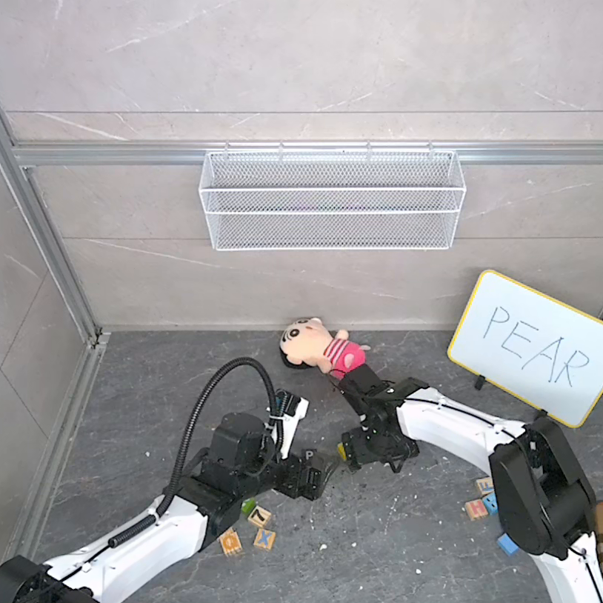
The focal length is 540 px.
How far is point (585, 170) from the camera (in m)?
0.978
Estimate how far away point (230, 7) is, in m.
0.774
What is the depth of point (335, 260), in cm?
112.6
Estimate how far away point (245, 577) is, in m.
0.879
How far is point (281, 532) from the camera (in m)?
0.926
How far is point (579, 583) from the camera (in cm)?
61.0
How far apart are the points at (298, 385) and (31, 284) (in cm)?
55.9
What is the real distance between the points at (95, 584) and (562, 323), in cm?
87.4
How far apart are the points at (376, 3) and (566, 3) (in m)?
0.274
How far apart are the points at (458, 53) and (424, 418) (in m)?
0.564
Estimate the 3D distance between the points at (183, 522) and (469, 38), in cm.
79.3
